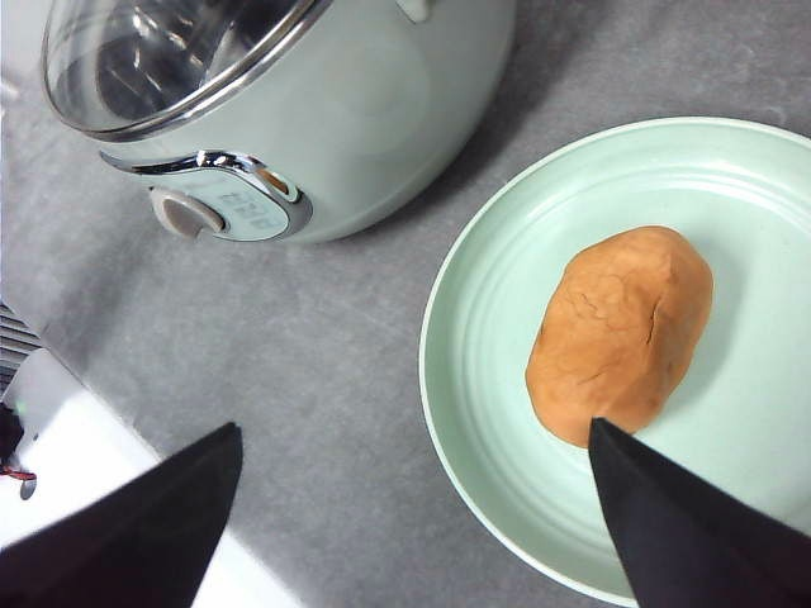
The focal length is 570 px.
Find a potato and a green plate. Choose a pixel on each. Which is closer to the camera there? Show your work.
Potato: pixel (626, 316), depth ≈ 20.6 cm
Green plate: pixel (727, 183), depth ≈ 25.2 cm
Depths: 20.6 < 25.2
Answer: potato
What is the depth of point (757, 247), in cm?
24.2
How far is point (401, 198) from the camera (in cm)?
31.1
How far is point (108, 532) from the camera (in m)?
0.080
